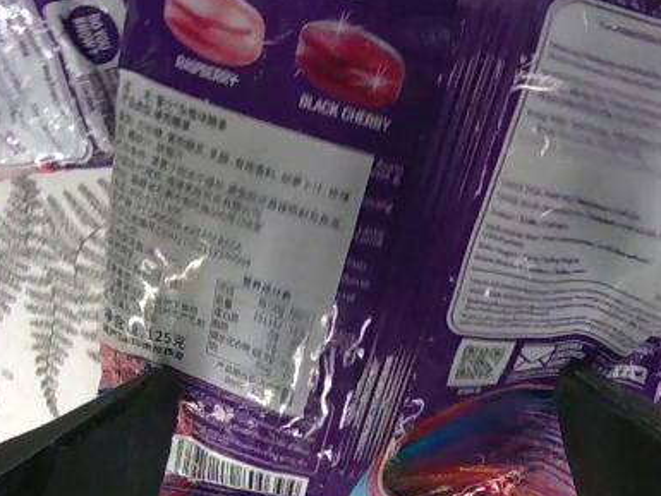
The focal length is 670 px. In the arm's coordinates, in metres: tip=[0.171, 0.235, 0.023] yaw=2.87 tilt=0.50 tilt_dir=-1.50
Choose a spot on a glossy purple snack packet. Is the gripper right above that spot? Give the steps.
Glossy purple snack packet: pixel (454, 134)
Spot straight below the gripper: (367, 385)
Offset right in the picture ~ 0.017 m
Offset up in the picture ~ 0.057 m
Picture right, in the arm's axes = (cos(yaw), sin(yaw)) = (cos(2.87), sin(2.87)) = (-0.963, 0.268)
Picture up, in the arm's axes = (-sin(yaw), cos(yaw)) = (-0.268, -0.963)
Move = offset right * picture right + offset up * picture up = 0.017 * (-0.963, 0.268) + 0.057 * (-0.268, -0.963) = (-0.032, -0.050) m
Goal = tip + move = (0.171, 0.235) + (-0.032, -0.050) = (0.139, 0.185) m
Length of the move = sqrt((-0.032)**2 + (-0.050)**2) = 0.059 m
Lined up (within 0.02 m)? 0.059 >= 0.02, so no
